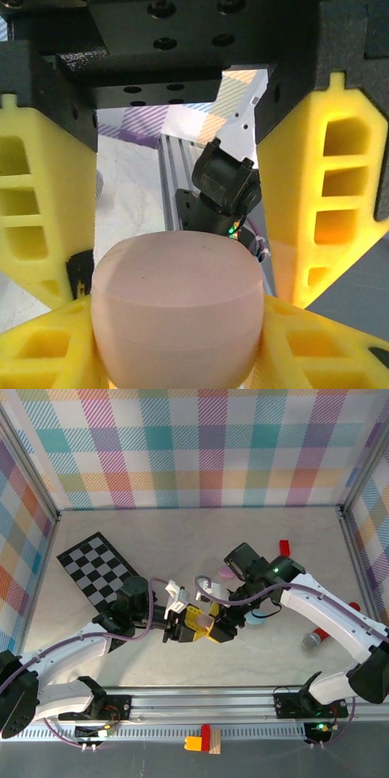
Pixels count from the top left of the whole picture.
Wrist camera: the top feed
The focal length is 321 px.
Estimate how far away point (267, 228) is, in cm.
11.3
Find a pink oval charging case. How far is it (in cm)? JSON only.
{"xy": [176, 296], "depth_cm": 6.0}
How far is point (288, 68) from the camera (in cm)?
8.9
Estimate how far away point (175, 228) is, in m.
0.478
